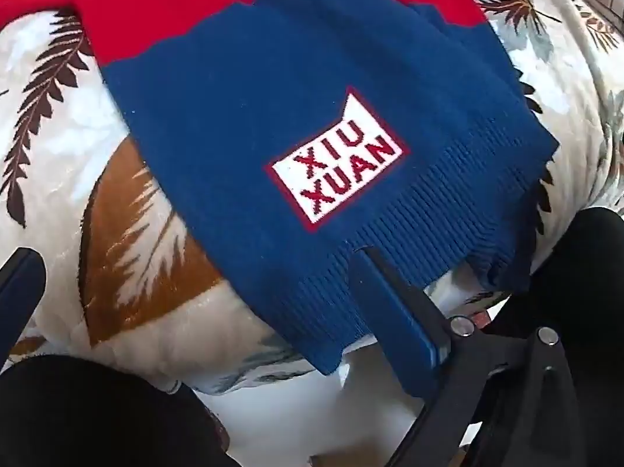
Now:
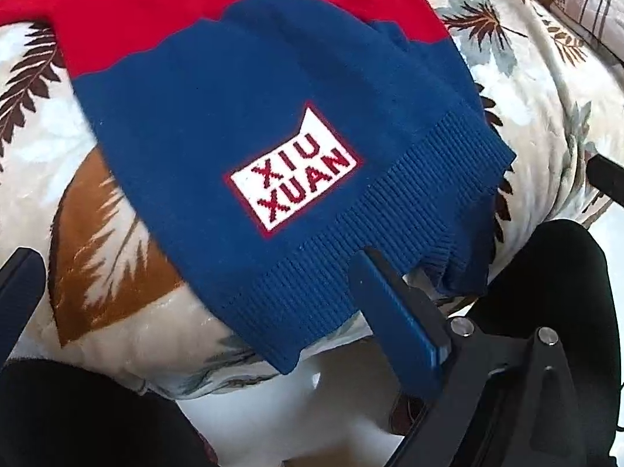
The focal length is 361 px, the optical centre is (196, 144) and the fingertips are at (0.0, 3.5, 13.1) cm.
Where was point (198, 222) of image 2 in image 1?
[237, 215]
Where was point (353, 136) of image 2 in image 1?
[397, 123]
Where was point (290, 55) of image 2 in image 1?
[328, 39]
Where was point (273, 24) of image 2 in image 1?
[310, 7]
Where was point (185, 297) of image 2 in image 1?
[224, 295]
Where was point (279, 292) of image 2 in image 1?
[324, 289]
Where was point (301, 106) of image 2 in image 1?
[342, 92]
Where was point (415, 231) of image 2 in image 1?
[461, 223]
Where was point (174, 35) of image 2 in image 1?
[205, 21]
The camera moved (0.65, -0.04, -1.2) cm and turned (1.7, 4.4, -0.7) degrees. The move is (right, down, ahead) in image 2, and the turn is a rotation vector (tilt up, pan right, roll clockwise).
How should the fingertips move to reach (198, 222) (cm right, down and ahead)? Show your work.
In image 1: (237, 215)
Lens distortion: too large to triangulate
Estimated depth ≈ 20.1 cm
Right of the camera = (x - centre x) × depth / focal length = (198 - 196) × 20.1 / 361 = 0.1 cm
Down from the camera = (y - centre y) × depth / focal length = (222 - 144) × 20.1 / 361 = 4.3 cm
Offset = (right, down, depth) - fingertips = (0.1, 4.3, 20.1) - (0.0, 3.5, 13.1) = (0.1, 0.8, 7.0) cm
Between the fingers? no
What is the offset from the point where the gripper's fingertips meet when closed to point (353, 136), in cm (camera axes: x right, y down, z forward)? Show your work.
In image 1: (397, 123)
Lens distortion: too large to triangulate
Estimated depth ≈ 21.1 cm
Right of the camera ≈ 9.8 cm
Down from the camera ≈ -0.5 cm
Offset = (right, down, depth) - fingertips = (9.8, -0.5, 21.1) - (0.0, 3.5, 13.1) = (9.8, -4.0, 8.0) cm
Between the fingers? no
